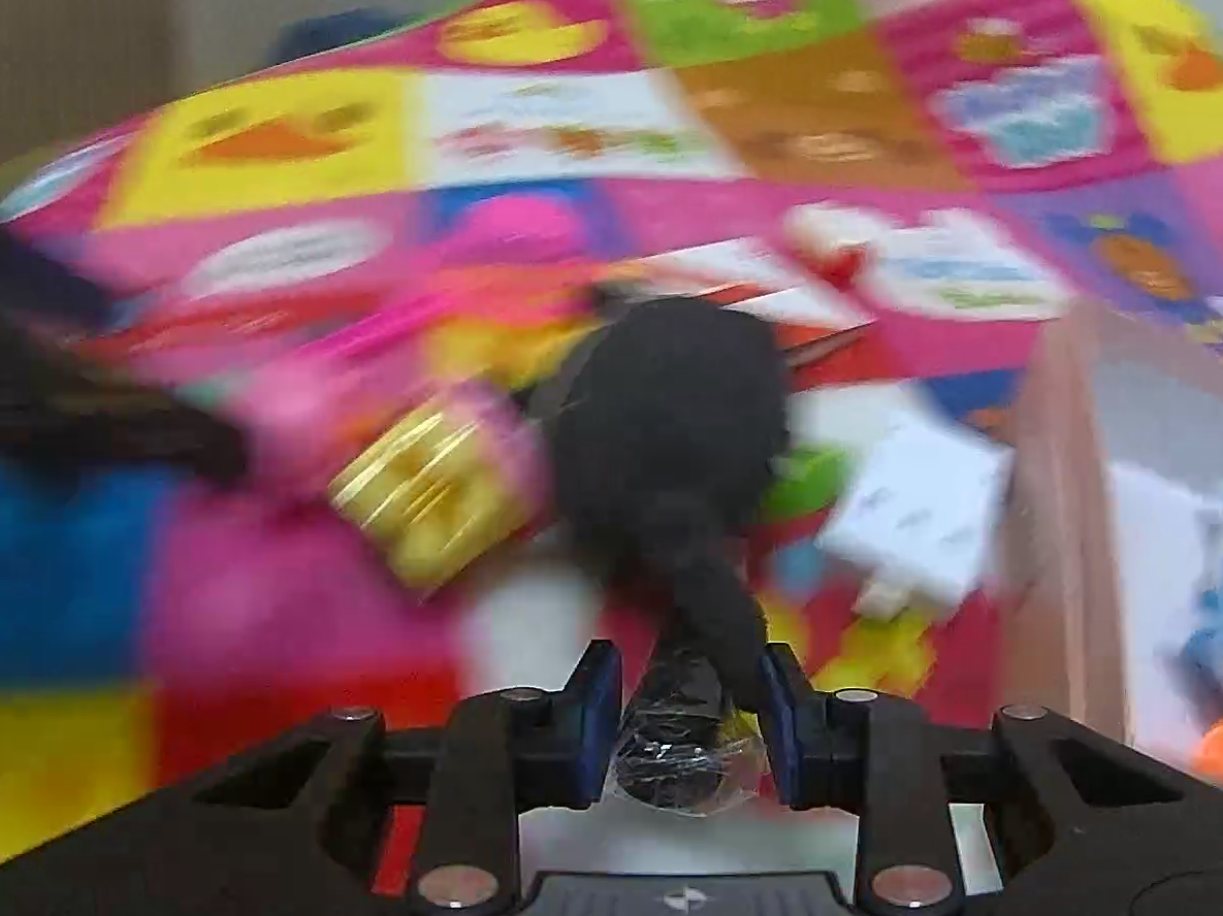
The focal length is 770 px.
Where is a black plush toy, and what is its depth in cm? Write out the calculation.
Location: (665, 417)
Edges: (554, 487), (757, 508)
Span in pixels = √((757 - 554)² + (508 - 487)²) = 204 px
True span ≈ 5.0 cm
Depth = focal length · true span / span in pixels = 770 · 5.0 / 204 = 18.9 cm
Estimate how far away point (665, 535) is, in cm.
17.6
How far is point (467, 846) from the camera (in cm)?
6.2
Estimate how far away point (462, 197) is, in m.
0.378
